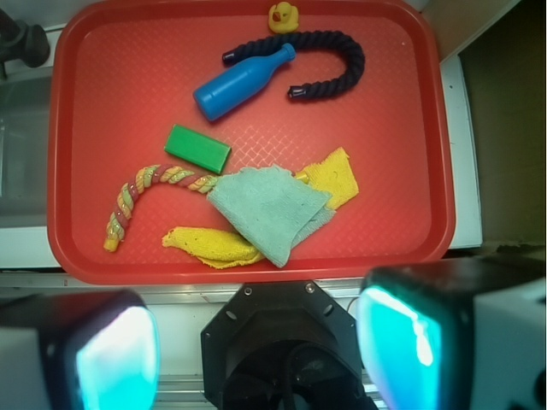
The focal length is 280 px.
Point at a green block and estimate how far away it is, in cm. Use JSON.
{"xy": [197, 148], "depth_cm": 28.1}
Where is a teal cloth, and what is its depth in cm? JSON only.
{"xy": [268, 210], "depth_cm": 26.0}
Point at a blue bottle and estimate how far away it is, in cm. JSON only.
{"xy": [240, 80], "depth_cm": 27.4}
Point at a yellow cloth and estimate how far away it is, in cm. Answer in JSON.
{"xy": [214, 245], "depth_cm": 27.4}
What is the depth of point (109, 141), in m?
0.290
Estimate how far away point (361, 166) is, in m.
0.295
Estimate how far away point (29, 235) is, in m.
0.294
